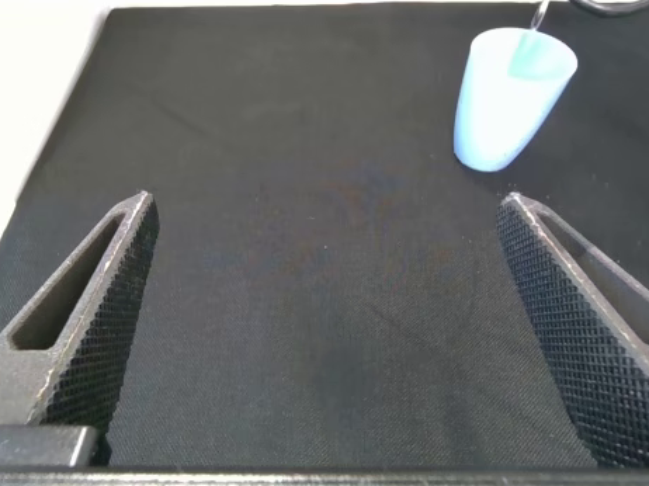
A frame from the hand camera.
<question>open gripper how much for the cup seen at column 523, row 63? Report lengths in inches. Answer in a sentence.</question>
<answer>The physical width of the cup seen at column 523, row 63 comes out to 2.9 in.</answer>
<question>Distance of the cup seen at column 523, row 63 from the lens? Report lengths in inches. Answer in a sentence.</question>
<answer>The camera is separated from the cup seen at column 523, row 63 by 15.0 in.</answer>
